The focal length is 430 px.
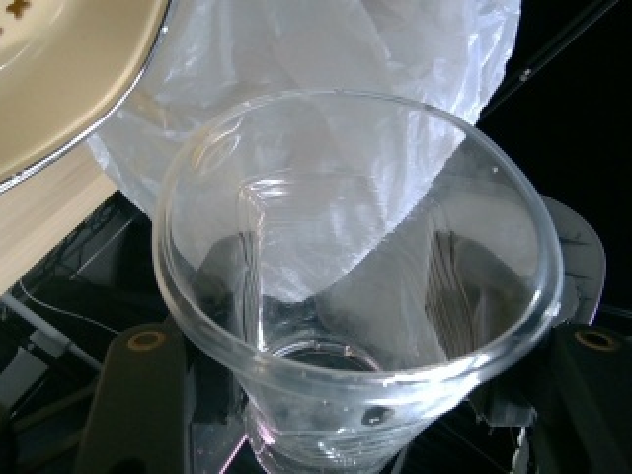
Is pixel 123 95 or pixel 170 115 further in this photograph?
pixel 170 115

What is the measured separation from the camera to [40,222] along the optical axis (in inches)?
15.81

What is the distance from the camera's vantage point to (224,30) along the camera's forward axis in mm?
190

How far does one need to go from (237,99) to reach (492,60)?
4.86 inches

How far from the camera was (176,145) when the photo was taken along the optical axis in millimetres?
208

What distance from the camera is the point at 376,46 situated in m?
0.178

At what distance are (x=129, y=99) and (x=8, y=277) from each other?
322mm

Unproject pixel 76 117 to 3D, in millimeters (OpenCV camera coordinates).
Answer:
(-78, -39, 138)

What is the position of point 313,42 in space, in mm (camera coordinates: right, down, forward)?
(-1, -83, 182)

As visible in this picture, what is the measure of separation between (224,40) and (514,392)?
17.9 cm

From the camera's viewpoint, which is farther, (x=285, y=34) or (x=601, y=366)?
(x=285, y=34)

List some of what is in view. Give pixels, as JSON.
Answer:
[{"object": "cup", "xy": [352, 245]}]

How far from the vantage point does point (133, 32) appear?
137mm

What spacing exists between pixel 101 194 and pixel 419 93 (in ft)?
1.342

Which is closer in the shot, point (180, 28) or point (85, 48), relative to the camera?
point (85, 48)

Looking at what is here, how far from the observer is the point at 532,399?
7.8cm

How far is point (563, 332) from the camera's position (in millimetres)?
73

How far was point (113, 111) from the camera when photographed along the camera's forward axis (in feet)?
0.476
